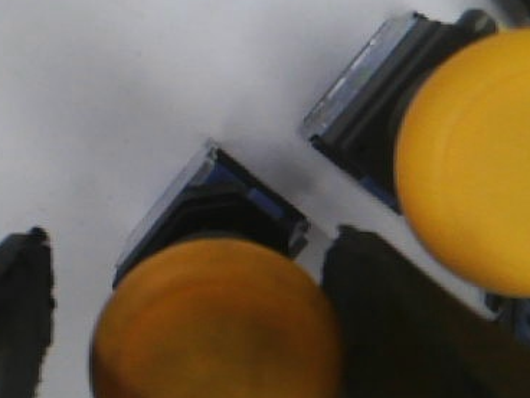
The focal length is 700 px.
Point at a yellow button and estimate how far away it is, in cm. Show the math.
Location: (522, 152)
Endpoints: (522, 29), (522, 296)
Span in pixels = 296 - 29 = 267 px
True span ≈ 3.8 cm
Depth = focal length × true span / span in pixels = 700 × 3.8 / 267 = 10.0 cm
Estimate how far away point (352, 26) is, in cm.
17.3
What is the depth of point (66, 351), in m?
0.18
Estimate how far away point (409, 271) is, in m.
0.11
